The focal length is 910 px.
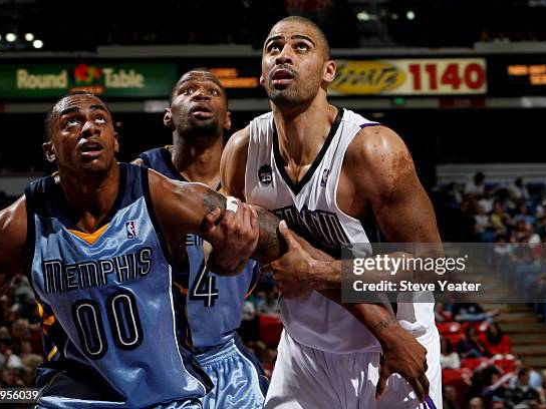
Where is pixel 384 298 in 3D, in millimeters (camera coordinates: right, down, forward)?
(442, 371, 3601)

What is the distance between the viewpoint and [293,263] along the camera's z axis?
138 inches

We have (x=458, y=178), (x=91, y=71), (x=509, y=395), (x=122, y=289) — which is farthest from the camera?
(x=458, y=178)

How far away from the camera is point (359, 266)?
3539mm

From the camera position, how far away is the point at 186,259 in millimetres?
3427

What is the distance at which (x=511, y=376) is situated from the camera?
9325 mm

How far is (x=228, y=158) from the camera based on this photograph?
13.3 feet

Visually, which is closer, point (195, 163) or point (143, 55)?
point (195, 163)

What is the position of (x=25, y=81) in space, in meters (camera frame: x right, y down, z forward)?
(-4.00, -1.99, 14.82)

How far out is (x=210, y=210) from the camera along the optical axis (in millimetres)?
3371

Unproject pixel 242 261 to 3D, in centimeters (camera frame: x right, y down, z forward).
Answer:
(-12, 22, 355)

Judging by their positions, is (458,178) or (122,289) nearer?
(122,289)

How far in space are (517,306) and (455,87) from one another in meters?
3.80

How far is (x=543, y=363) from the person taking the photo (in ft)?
39.7

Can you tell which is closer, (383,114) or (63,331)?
(63,331)

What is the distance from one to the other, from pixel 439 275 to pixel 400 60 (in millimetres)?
11868

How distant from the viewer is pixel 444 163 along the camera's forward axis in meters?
19.2

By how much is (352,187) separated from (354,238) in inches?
8.3

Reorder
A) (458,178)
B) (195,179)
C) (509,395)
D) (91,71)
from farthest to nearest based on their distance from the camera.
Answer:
(458,178)
(91,71)
(509,395)
(195,179)

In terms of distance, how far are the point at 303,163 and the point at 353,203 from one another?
0.28 m

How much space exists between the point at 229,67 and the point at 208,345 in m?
11.1

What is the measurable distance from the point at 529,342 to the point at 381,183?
979cm

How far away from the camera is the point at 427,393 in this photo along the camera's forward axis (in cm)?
354
